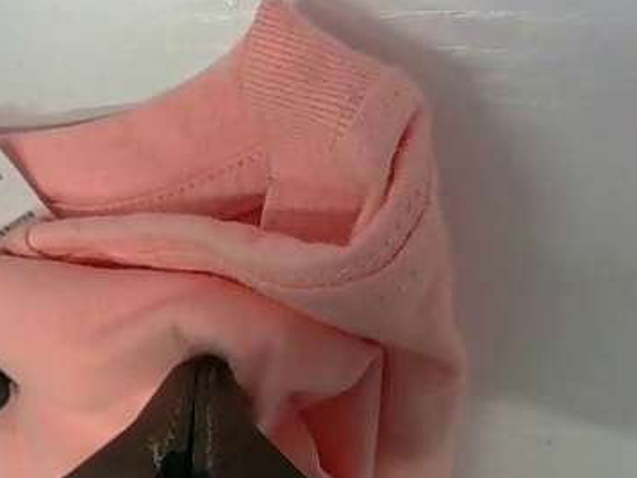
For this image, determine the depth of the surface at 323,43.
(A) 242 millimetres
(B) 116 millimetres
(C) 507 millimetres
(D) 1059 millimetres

B

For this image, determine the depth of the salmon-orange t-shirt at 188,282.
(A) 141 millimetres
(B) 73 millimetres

A

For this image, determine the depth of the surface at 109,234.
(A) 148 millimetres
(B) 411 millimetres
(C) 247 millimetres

A

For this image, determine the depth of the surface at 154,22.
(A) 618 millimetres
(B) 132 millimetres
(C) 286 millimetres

B

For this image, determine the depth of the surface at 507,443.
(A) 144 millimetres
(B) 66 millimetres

A

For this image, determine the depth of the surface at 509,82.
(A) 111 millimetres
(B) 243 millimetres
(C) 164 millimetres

A

